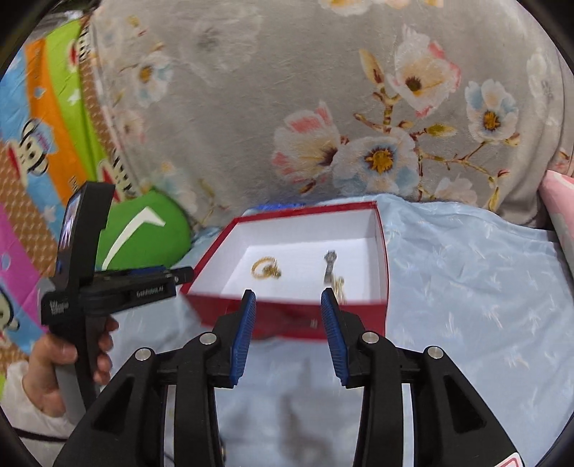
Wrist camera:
- Can you tell how far the spot at 253,276 is from the camera?
- Approx. 18.5 inches
- hey which is further back, the spot at 306,268 or the spot at 356,383
- The spot at 306,268
- am i right that the spot at 357,256 is further from camera than the spot at 318,385
(Y/N)
- Y
- Estimate the distance from the camera to the spot at 192,76.
- Approx. 15.2 inches
- Estimate depth: the spot at 457,199.
- Approx. 17.7 inches
